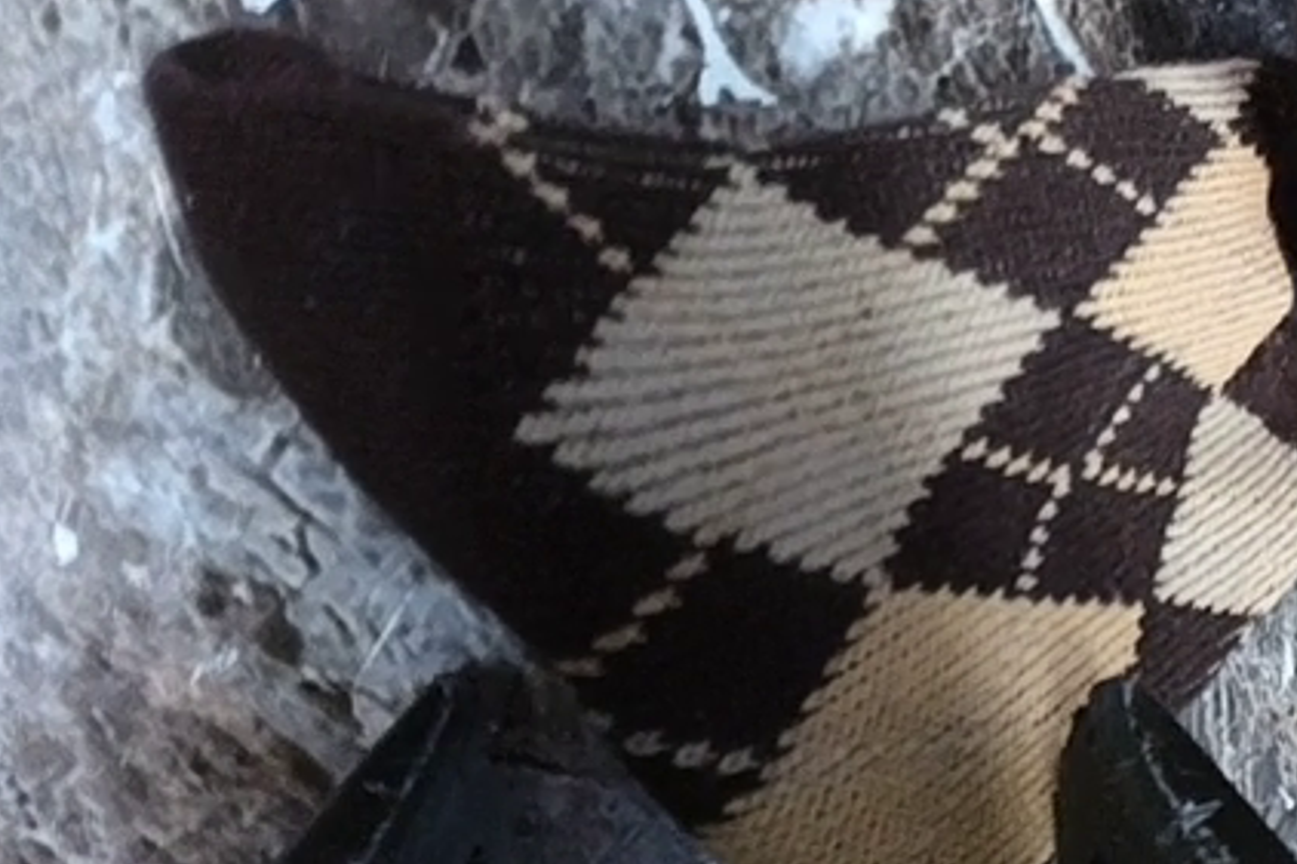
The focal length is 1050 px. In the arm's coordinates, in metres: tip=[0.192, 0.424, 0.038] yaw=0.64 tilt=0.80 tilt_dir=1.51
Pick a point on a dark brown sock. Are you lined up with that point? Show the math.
Dark brown sock: pixel (803, 416)
Spot straight below the gripper: (692, 678)
Offset right in the picture ≈ 0.012 m
Offset up in the picture ≈ 0.024 m
Picture right, in the arm's axes = (cos(yaw), sin(yaw)) = (cos(0.64), sin(0.64)) = (0.802, 0.597)
Picture up, in the arm's axes = (-sin(yaw), cos(yaw)) = (-0.597, 0.802)
Move = offset right × picture right + offset up × picture up = 0.012 × (0.802, 0.597) + 0.024 × (-0.597, 0.802) = (-0.005, 0.026) m
New position = tip + move = (0.192, 0.424) + (-0.005, 0.026) = (0.187, 0.450) m
Distance to move = √((-0.005)² + 0.026²) = 0.026 m
Lined up (within 0.02 m)? 0.026 ≥ 0.02, so no
